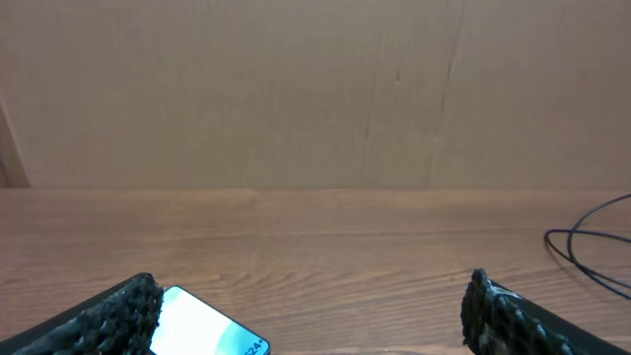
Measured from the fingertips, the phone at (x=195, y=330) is 314 mm away.
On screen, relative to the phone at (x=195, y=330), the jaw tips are higher.
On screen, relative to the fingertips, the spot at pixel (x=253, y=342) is lower.
